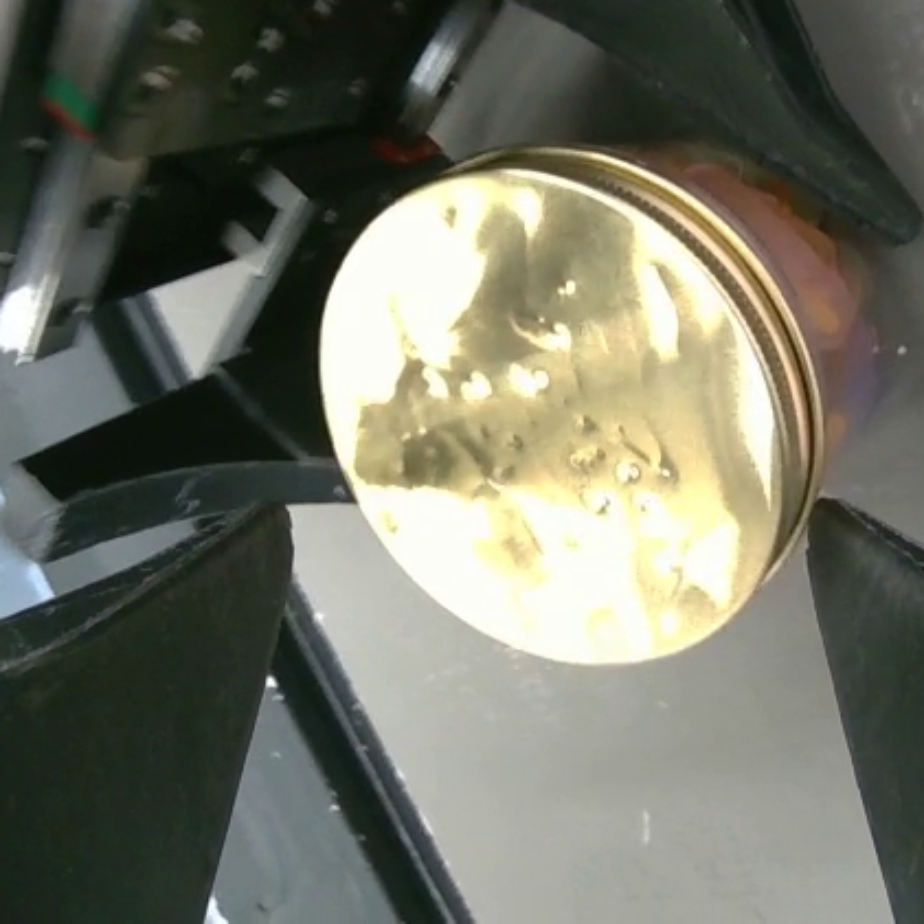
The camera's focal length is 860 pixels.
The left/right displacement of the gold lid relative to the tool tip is 0.3 centimetres right.
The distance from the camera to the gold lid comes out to 12.7 centimetres.
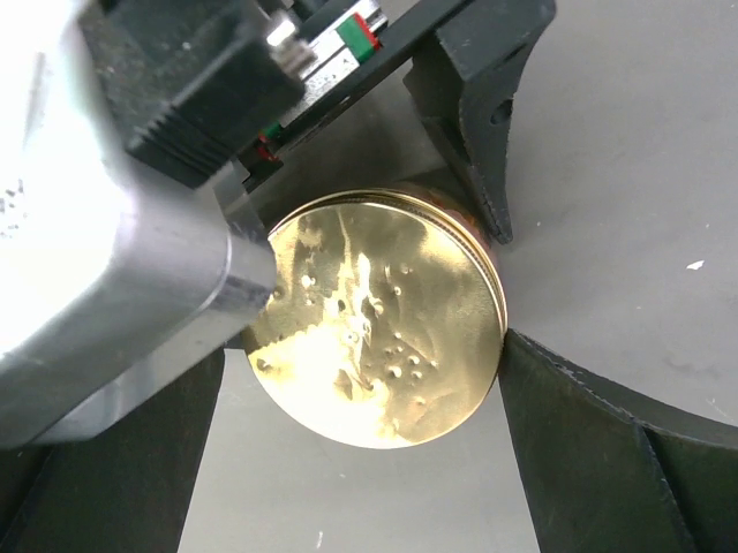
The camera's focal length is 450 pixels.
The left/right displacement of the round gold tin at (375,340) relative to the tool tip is 0.6 centimetres right.
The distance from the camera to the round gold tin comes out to 13.5 centimetres.
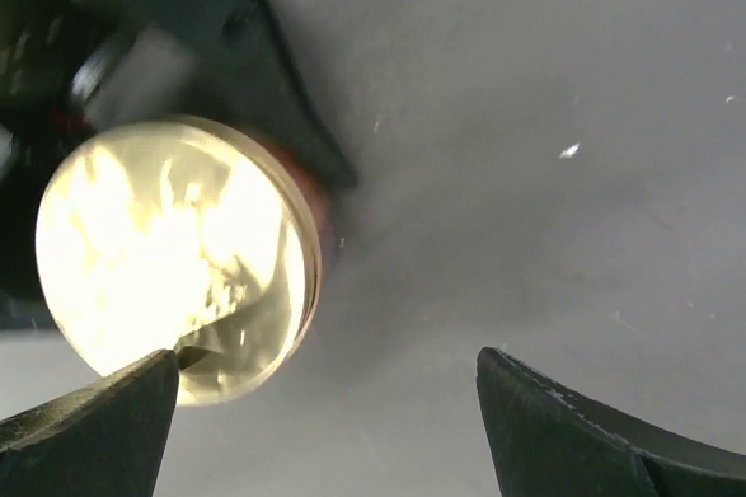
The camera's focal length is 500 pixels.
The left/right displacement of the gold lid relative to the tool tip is 4.0 centimetres left.
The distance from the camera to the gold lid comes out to 13.6 centimetres.
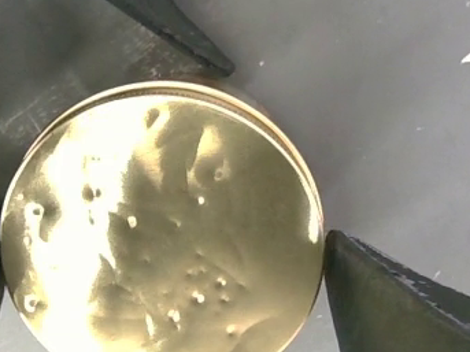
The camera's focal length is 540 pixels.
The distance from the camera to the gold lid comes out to 13.1 centimetres.
